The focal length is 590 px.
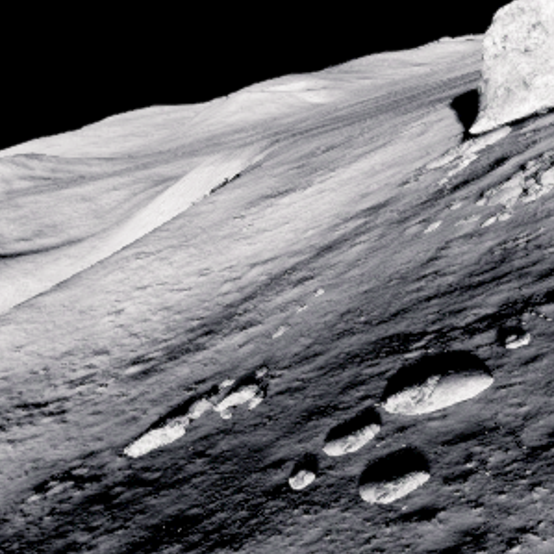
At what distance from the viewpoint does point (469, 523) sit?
743 cm

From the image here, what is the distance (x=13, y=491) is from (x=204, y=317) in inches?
528

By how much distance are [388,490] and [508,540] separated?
2187 mm

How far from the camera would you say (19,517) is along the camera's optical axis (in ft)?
52.1

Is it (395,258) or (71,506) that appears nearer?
(71,506)

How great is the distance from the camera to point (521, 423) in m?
9.13

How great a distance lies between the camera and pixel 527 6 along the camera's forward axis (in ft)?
103

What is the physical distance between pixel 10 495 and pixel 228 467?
1000 centimetres

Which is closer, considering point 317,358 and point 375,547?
point 375,547

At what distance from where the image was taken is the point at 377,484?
355 inches

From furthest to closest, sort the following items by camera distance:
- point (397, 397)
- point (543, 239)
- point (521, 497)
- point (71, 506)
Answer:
point (543, 239) > point (71, 506) > point (397, 397) > point (521, 497)

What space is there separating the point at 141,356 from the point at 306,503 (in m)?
20.6

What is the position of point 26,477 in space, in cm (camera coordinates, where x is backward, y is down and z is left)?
(-1941, 698, 870)

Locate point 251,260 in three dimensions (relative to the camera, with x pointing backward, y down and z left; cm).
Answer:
(-3574, -78, 163)

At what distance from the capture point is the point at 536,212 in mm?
18793

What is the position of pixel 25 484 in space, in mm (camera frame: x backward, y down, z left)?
(-18742, 7002, 8481)

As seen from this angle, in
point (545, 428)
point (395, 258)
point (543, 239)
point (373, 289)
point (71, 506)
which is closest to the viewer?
point (545, 428)

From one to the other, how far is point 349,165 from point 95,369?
78.5ft

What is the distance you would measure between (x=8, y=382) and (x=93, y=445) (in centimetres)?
1737

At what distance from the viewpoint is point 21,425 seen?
26.4m

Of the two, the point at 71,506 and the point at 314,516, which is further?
the point at 71,506

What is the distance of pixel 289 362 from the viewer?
1786cm

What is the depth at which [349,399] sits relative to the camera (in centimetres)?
1310
